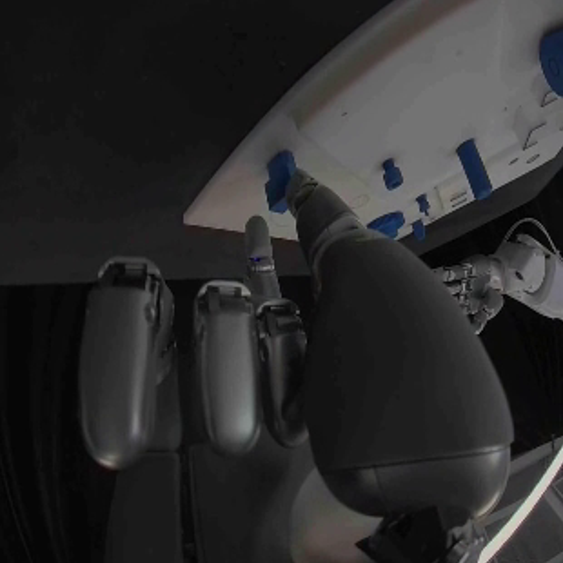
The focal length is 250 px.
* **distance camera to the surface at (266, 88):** 4.1 inches
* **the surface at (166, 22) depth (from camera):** 2.5 inches
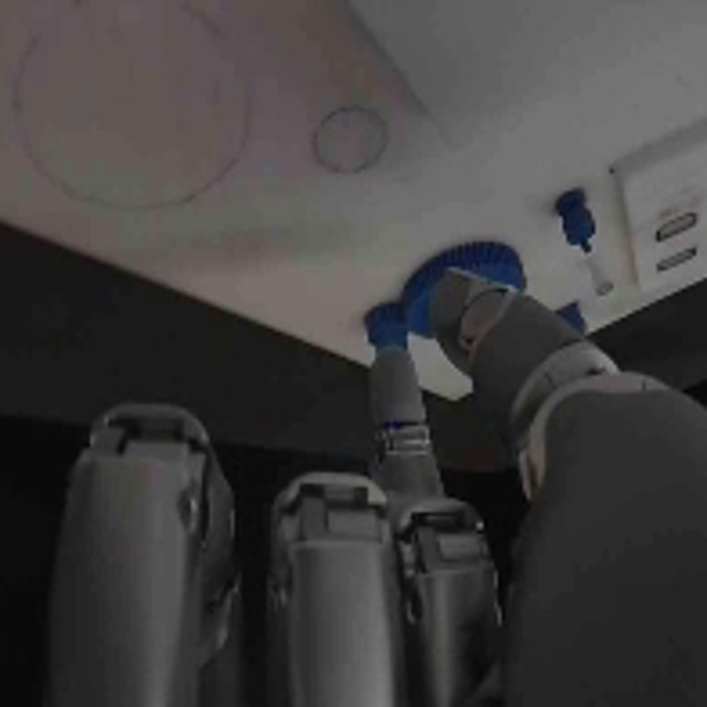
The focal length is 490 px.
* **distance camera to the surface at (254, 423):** 13.3 inches
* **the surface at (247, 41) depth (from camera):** 4.5 inches
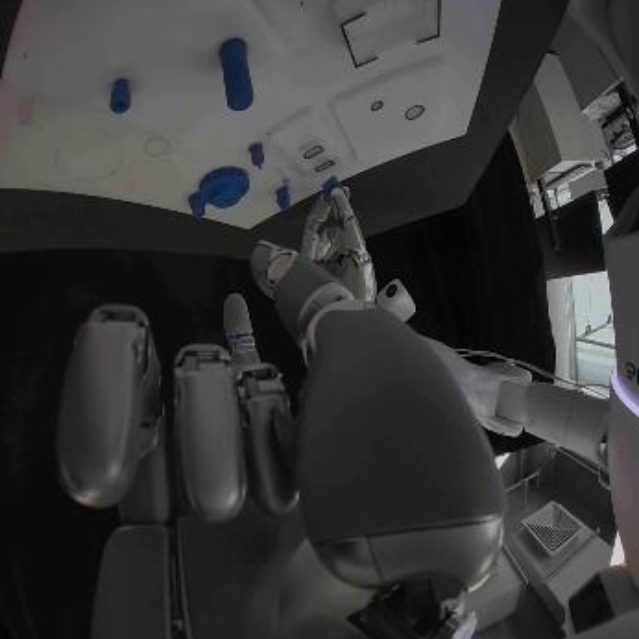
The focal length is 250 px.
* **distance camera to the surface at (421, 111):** 8.9 inches
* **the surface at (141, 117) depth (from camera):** 5.0 inches
